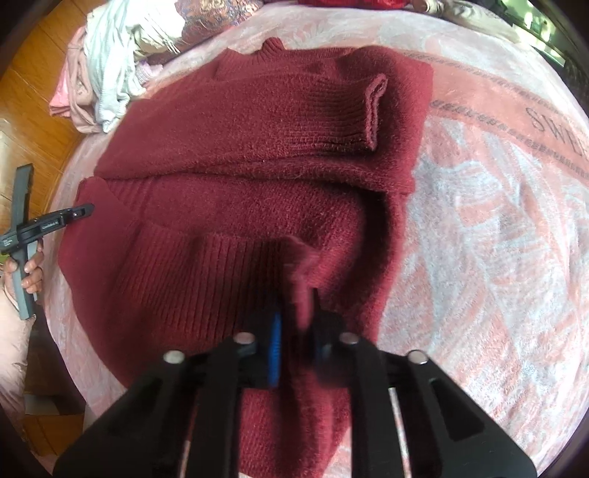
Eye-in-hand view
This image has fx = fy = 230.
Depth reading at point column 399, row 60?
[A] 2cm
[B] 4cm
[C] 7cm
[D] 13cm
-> D
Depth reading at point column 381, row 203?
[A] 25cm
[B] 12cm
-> B
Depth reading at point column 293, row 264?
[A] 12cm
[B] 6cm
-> A
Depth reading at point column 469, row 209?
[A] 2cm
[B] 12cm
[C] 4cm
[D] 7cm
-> B
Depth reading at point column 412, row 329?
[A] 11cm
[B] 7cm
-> A
